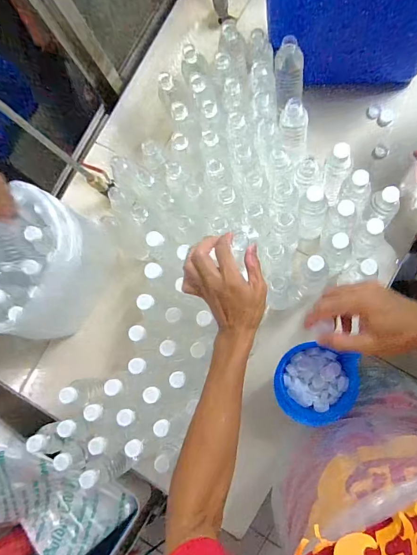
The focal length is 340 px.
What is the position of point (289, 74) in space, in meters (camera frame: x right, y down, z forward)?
(0.165, -0.377, 0.702)

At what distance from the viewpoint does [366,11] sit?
25.17 inches

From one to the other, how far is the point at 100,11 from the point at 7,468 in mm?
927

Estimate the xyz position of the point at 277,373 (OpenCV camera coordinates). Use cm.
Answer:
(12.6, 17.7, 57.6)

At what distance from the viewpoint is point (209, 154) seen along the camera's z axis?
0.68 m

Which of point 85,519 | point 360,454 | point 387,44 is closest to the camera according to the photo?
point 360,454

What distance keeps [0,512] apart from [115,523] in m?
0.25

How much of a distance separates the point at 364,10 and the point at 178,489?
2.684 feet

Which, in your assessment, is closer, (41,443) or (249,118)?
(41,443)

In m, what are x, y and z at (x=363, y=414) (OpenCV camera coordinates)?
(0.250, 0.224, 0.490)

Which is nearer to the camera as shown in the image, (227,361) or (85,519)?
(227,361)

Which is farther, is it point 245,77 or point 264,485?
point 245,77

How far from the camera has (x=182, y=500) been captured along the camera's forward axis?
0.36 metres

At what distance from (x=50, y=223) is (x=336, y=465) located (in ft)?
2.02

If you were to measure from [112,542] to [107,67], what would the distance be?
110.7 centimetres

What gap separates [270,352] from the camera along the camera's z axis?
736 mm

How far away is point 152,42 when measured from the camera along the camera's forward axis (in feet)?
3.09

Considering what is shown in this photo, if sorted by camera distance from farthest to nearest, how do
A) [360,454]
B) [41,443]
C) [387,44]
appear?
[387,44] → [41,443] → [360,454]

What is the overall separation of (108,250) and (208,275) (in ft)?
1.41

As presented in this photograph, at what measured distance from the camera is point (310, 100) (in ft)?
2.50

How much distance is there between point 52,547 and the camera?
2.560ft

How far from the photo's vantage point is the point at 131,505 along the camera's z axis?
2.596 ft

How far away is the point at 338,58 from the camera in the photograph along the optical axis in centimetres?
70.5
